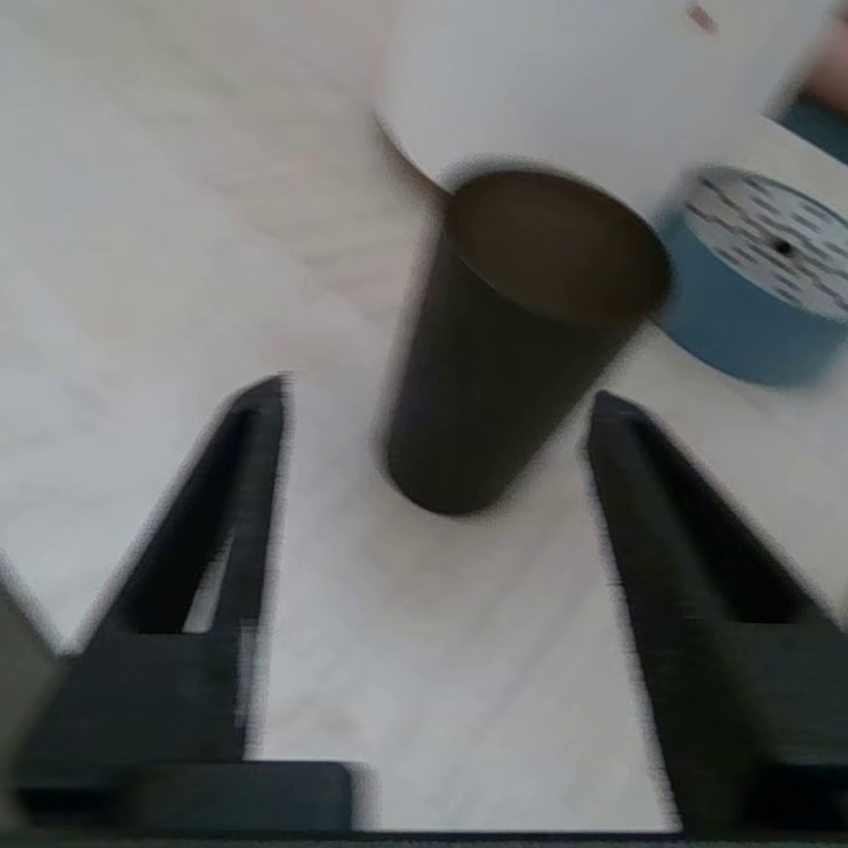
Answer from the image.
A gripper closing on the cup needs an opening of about 6.3 centimetres.
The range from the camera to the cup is 23.0 centimetres.
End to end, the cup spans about 12.8 centimetres.
